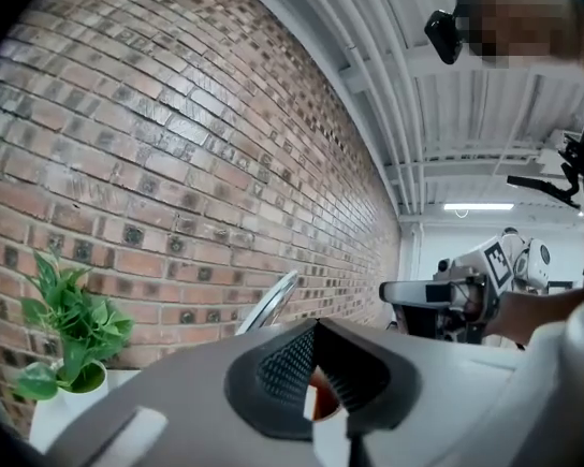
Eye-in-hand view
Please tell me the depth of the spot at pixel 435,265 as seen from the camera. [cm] 260.0 centimeters
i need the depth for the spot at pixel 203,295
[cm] 41.9 centimeters
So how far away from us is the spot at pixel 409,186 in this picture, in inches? 76.5 inches
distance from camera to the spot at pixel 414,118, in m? 1.007 meters
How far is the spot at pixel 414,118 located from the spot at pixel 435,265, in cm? 302.4 centimeters
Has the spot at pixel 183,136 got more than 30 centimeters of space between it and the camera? Yes
